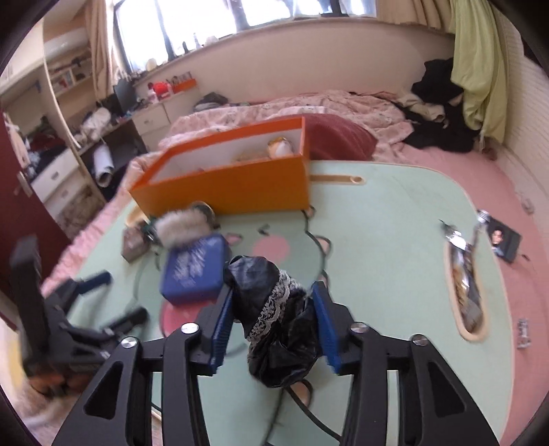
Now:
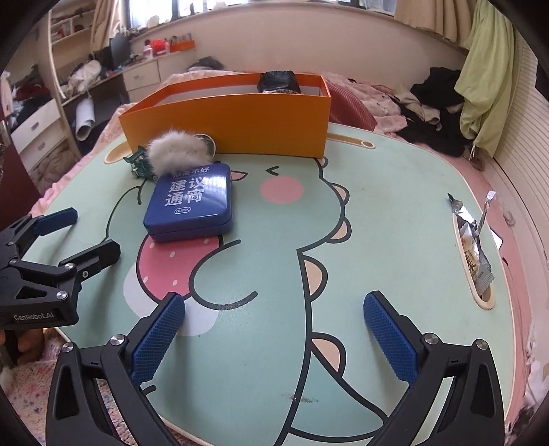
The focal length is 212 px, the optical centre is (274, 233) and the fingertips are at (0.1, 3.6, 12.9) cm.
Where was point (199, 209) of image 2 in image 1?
[200, 279]
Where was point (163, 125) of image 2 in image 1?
[167, 197]
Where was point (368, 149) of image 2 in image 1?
[357, 186]
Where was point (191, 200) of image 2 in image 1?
[194, 272]
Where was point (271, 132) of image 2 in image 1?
[258, 194]
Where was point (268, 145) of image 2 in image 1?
[259, 205]
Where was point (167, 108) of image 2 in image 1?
[166, 184]
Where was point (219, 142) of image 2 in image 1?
[217, 208]
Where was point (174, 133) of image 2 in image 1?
[173, 215]
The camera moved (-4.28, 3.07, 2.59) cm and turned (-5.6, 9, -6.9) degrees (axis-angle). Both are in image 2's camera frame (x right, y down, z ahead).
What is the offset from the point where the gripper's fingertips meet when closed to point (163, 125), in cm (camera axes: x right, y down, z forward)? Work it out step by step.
Same point in image 1: (167, 197)
Lens distortion: too large to triangulate
Depth ≈ 18.4 cm
Right of the camera ≈ -12.0 cm
Down from the camera ≈ -11.6 cm
From the fingertips = (right, down, depth) - fingertips = (-12.0, -11.6, 18.4) - (0.1, 3.6, 12.9) = (-12.1, -15.2, 5.5) cm
If I closed now, would that point be between the fingertips? no
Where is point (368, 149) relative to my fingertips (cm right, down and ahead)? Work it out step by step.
Same point in image 1: (357, 186)
Lens distortion: too large to triangulate
Depth ≈ 22.5 cm
Right of the camera ≈ 11.3 cm
Down from the camera ≈ -10.1 cm
From the fingertips = (right, down, depth) - fingertips = (11.3, -10.1, 22.5) - (0.1, 3.6, 12.9) = (11.2, -13.7, 9.6) cm
If I closed now, would that point be between the fingertips? no
